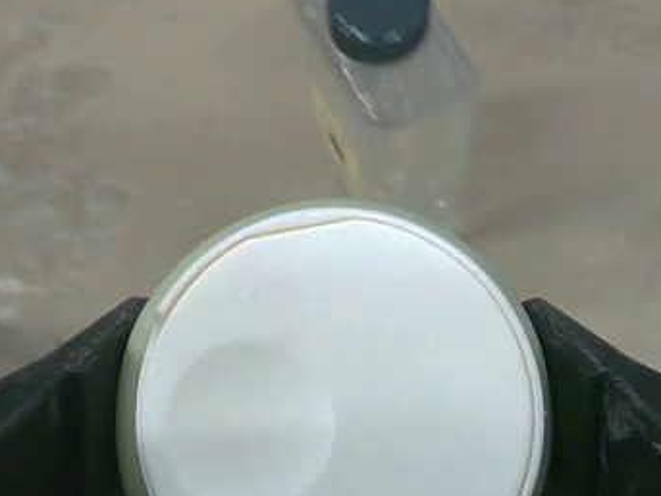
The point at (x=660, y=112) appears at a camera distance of 42 cm.
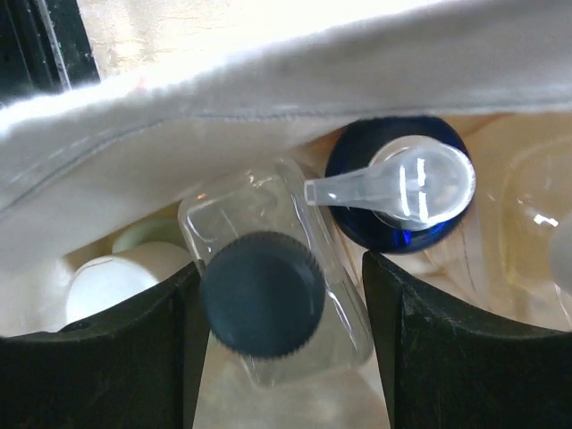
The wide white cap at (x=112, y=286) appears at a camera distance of 13 cm.
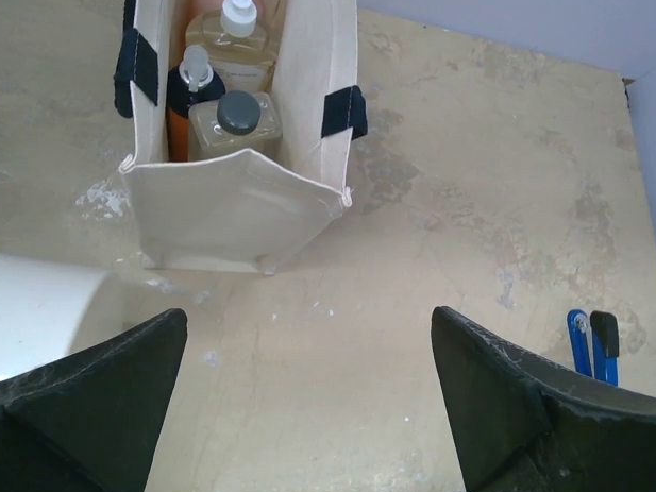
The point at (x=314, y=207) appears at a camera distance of 29 cm.
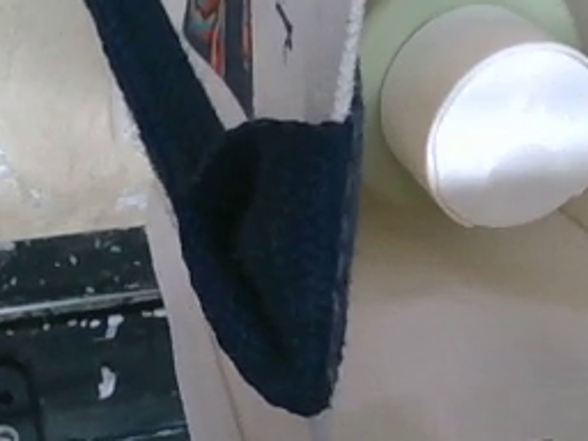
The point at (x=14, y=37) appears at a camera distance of 32 cm.
